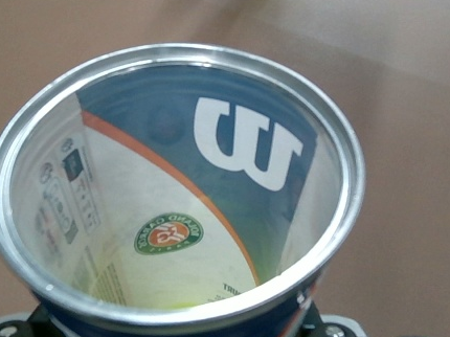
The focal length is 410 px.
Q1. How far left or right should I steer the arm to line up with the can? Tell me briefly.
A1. In the left-right direction, the can is displaced from the claw by 0.1 inches left.

